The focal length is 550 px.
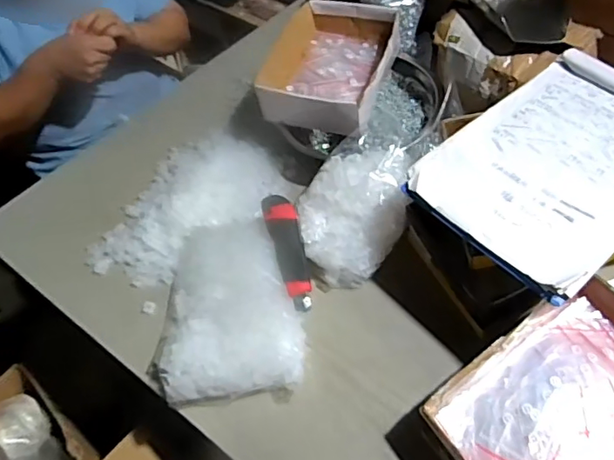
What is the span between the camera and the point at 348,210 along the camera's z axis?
0.694m

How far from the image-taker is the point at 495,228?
1.735 feet

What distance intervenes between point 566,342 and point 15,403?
87.5 centimetres

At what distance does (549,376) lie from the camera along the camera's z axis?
532 millimetres

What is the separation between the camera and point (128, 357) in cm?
69.7

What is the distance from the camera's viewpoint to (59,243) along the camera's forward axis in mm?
820

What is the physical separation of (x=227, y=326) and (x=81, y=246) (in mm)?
273

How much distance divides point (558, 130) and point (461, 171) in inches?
5.04

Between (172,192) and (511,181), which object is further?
(172,192)

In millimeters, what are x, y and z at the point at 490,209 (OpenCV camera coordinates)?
(191, -21, 543)

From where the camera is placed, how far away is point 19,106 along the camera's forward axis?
103.0 cm

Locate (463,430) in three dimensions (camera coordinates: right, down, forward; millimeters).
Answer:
(157, 198, 536)

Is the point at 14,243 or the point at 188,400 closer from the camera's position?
the point at 188,400

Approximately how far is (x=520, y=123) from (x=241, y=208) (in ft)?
1.269

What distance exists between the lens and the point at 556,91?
61.9cm

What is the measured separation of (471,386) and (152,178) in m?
0.561

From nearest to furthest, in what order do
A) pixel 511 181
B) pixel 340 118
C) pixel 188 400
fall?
pixel 511 181, pixel 188 400, pixel 340 118

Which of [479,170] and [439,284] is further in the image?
[439,284]

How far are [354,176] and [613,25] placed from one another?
0.443 meters

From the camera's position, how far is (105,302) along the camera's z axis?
75.2 centimetres

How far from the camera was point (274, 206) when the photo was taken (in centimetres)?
70.8

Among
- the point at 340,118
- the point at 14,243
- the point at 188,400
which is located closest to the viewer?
the point at 188,400

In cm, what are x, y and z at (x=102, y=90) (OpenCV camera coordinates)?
(-38.4, -27.3, 113.2)
